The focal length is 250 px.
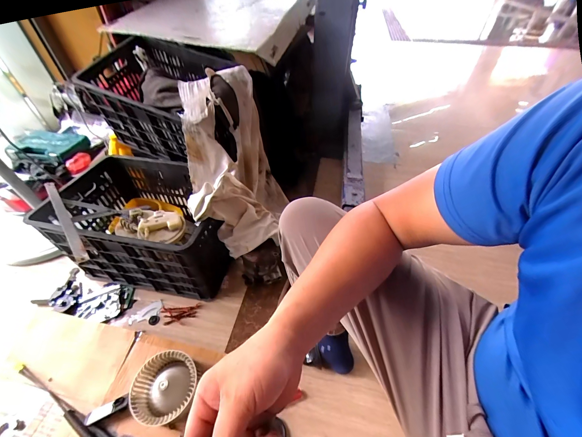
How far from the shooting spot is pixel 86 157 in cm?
110.2

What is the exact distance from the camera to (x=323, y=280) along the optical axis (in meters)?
0.286

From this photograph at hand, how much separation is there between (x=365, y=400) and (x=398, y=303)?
1.348ft

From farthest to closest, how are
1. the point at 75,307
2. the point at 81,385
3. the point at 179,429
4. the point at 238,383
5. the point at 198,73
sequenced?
1. the point at 198,73
2. the point at 75,307
3. the point at 81,385
4. the point at 179,429
5. the point at 238,383

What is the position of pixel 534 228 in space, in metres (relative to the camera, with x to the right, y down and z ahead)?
(0.196, 0.008, 0.203)

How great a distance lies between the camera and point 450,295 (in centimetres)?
40.9

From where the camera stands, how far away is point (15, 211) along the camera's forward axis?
1012 mm

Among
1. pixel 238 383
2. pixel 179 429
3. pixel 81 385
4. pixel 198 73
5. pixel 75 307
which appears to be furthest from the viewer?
pixel 198 73

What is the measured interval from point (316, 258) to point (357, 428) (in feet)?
1.733

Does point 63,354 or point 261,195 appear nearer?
point 63,354

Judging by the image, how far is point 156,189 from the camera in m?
0.966

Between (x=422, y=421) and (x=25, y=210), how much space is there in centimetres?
144.5

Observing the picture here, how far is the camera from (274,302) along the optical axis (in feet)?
2.653

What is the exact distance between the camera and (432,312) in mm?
378

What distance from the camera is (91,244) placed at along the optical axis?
27.01 inches

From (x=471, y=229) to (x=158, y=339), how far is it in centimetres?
78.2

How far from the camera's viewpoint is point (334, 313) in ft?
0.972

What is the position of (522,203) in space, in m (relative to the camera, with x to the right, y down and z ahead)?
(0.184, -0.012, 0.201)

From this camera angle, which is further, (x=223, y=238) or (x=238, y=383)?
(x=223, y=238)

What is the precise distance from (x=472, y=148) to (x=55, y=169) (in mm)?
1380

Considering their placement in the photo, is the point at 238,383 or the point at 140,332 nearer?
the point at 238,383

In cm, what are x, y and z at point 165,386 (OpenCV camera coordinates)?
(-28.6, 38.2, 57.4)

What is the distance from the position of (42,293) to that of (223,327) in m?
0.622
